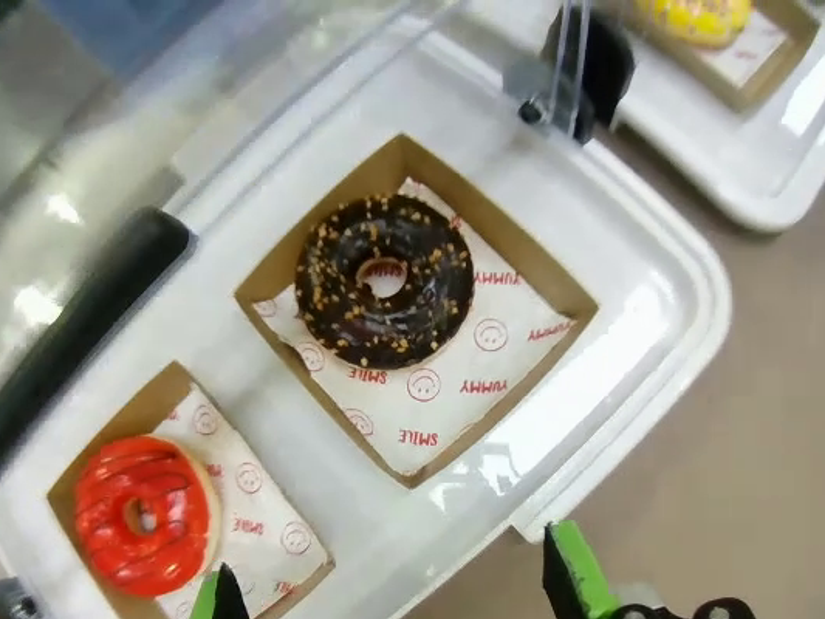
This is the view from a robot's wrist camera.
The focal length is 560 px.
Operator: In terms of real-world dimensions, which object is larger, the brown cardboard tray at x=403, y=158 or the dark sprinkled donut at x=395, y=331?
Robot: brown cardboard tray
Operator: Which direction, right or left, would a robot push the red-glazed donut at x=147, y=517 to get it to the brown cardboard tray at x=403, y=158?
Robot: right
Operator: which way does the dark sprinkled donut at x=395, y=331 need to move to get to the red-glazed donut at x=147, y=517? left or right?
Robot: left
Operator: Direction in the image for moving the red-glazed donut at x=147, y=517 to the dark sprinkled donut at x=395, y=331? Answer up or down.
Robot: up
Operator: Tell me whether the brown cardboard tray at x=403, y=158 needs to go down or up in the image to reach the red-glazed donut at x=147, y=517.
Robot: down
